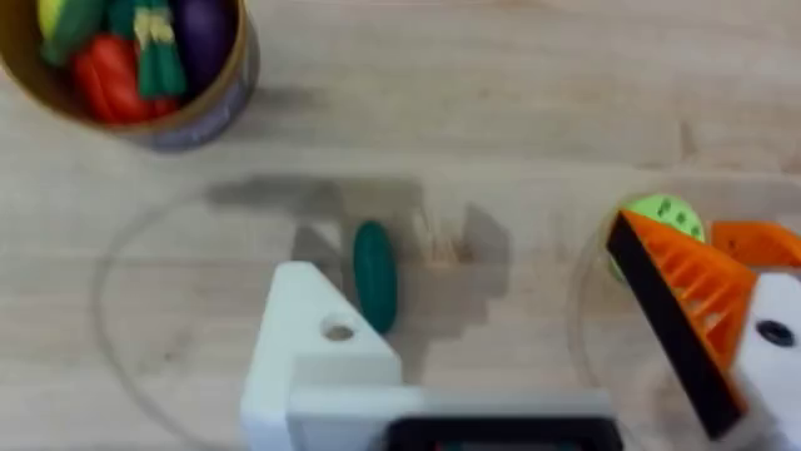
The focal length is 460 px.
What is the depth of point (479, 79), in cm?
42.9
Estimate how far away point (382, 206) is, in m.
0.398
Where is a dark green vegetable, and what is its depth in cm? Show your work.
Location: (373, 258)
Endpoints: (356, 279), (396, 275)
Apparent size = sqrt((396 - 356)^2 + (279 - 275)^2) = 40 px
Real size ≈ 3.2 cm
Depth = focal length * real size / apparent size = 460 * 3.2 / 40 = 36.8 cm
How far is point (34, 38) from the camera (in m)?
0.292
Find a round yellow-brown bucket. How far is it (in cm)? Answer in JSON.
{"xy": [193, 125], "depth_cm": 31.5}
